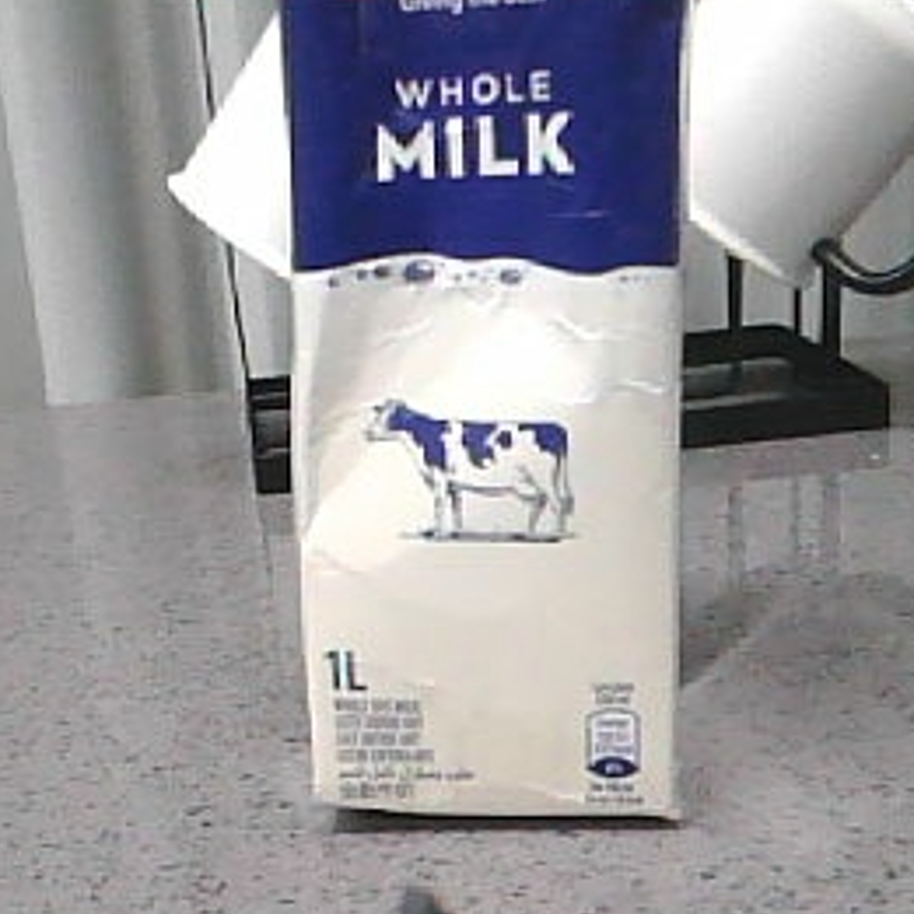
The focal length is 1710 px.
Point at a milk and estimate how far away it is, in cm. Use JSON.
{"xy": [485, 47], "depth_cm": 29.6}
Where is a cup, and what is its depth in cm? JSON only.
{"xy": [824, 71], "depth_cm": 53.5}
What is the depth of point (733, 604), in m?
0.46
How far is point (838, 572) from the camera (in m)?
0.47
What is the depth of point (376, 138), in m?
0.30
